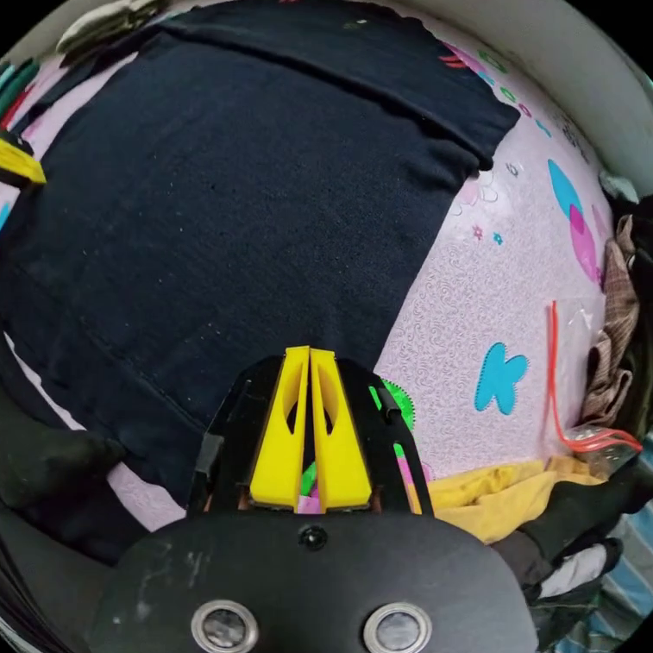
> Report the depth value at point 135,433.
176 mm
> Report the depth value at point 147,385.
180 mm
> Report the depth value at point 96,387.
168 mm
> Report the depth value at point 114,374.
173 mm
